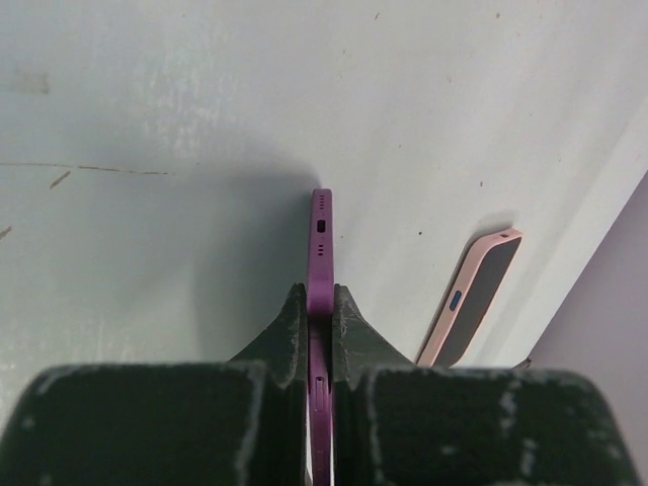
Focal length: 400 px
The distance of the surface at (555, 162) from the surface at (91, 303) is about 340 millimetres.
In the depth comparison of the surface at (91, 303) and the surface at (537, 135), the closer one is the surface at (91, 303).
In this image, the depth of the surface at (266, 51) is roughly 122 millimetres.
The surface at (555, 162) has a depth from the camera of 322 millimetres.
